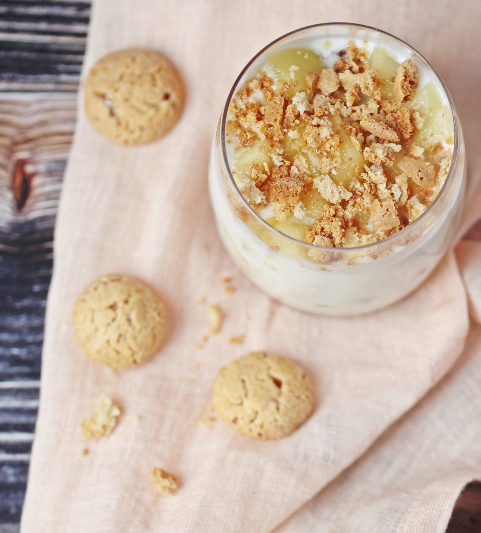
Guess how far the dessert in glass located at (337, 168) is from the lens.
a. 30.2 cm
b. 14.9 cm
a
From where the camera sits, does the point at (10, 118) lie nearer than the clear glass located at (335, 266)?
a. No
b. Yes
a
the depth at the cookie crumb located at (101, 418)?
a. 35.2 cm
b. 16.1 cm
a
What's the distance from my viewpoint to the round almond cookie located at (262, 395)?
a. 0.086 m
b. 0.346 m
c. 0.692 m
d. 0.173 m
b
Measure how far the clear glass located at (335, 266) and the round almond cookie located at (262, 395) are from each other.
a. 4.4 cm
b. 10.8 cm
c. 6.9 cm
c
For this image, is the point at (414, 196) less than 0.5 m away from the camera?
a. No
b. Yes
b
